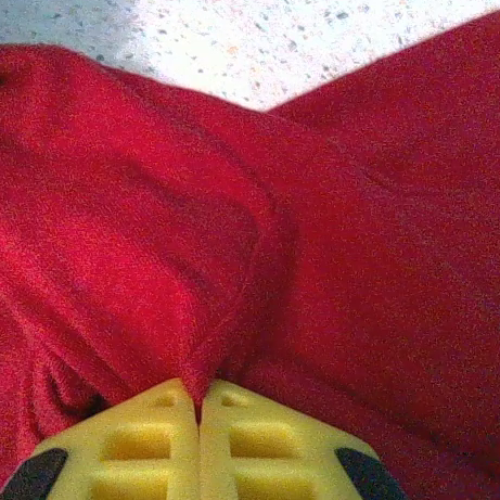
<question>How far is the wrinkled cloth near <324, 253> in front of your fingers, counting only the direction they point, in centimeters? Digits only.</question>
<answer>4.8</answer>
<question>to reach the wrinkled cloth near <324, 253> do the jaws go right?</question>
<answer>yes</answer>
